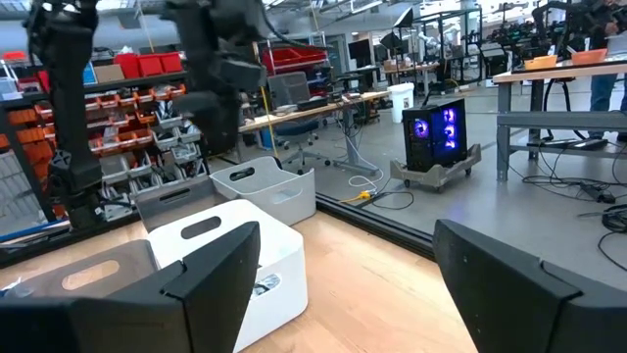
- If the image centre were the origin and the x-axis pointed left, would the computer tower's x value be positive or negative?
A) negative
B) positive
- A)
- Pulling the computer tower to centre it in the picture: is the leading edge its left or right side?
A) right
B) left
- B)
